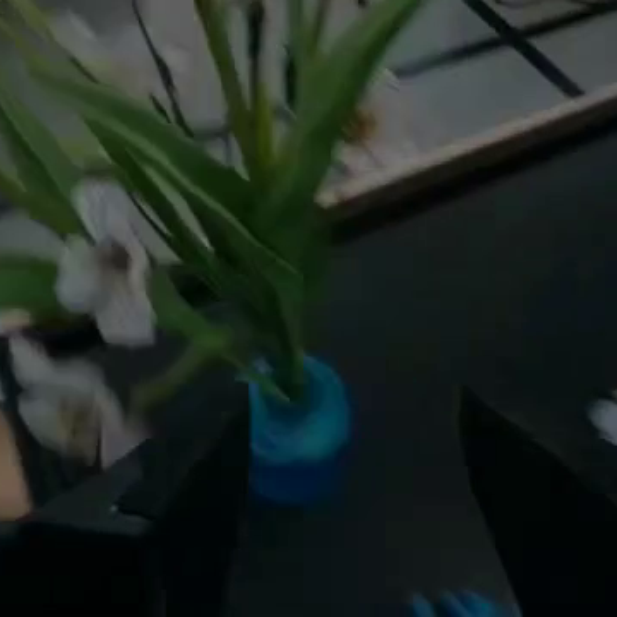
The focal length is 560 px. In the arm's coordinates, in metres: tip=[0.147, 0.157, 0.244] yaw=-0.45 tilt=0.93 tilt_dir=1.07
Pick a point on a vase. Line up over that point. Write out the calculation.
Vase: pixel (297, 429)
Where the gripper would land: (296, 583)
Gap right in the image: about -0.005 m
Gap up in the image: about 0.058 m
Image right, in the arm's axes = (cos(yaw), sin(yaw)) = (cos(-0.45), sin(-0.45)) = (0.900, -0.435)
Image up, in the arm's axes = (-sin(yaw), cos(yaw)) = (0.435, 0.900)
Move = gap right * image right + gap up * image up = -0.005 * (0.900, -0.435) + 0.058 * (0.435, 0.900) = (0.021, 0.054) m
New position = tip + move = (0.147, 0.157) + (0.021, 0.054) = (0.168, 0.211) m
Distance to move = sqrt(0.021^2 + 0.054^2) = 0.058 m
Lined up before moving (within 0.02 m)? 0.058 >= 0.02, so no
